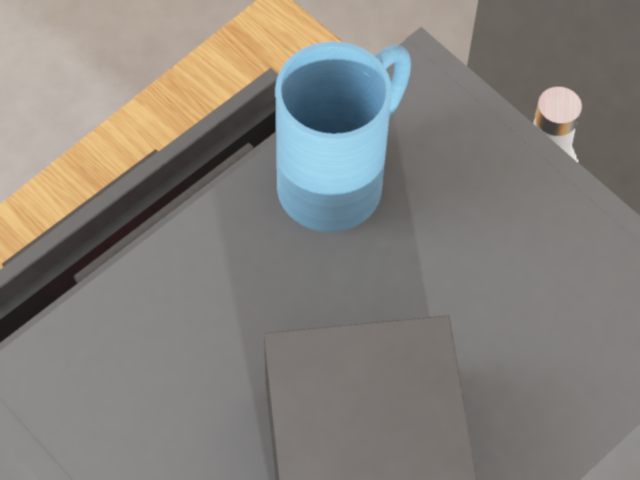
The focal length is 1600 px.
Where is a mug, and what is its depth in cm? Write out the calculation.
Location: (335, 103)
Opposite edges: (276, 133), (386, 139)
Span in the image = √((386 − 276)² + (139 − 133)²) = 110 px
Real span ≈ 6.3 cm
Distance from the camera = focal length × real span ÷ span in the image = 1600 × 6.3 ÷ 110 = 91.6 cm
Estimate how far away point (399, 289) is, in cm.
95.8
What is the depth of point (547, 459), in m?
0.908
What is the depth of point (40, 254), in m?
1.148
